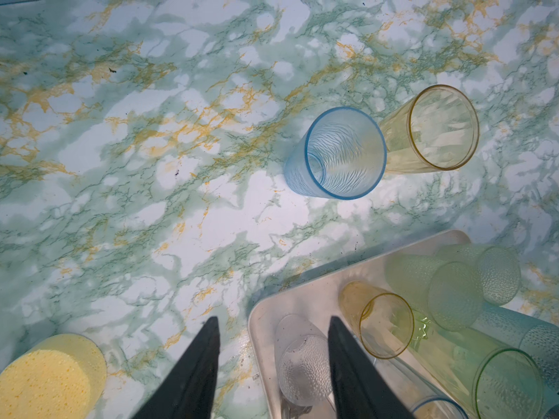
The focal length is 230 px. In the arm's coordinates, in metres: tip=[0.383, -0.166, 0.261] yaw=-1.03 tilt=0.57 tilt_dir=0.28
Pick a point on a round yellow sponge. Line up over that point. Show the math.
Round yellow sponge: pixel (46, 377)
Spot straight below the gripper: (241, 247)
Error right in the image ≈ -0.218 m
Error up in the image ≈ -0.126 m
Image right, in the arm's axes = (cos(yaw), sin(yaw)) = (cos(-1.03), sin(-1.03)) = (0.515, -0.857)
Image up, in the arm's axes = (-sin(yaw), cos(yaw)) = (0.857, 0.515)
Move = error right × image right + error up × image up = -0.218 × (0.515, -0.857) + (-0.126) × (0.857, 0.515) = (-0.220, 0.122) m
Goal = tip + move = (0.383, -0.166) + (-0.220, 0.122) = (0.163, -0.044) m
Distance to move = √((-0.220)² + 0.122²) = 0.252 m
Already lined up (within 0.02 m)? 0.252 ≥ 0.02, so no
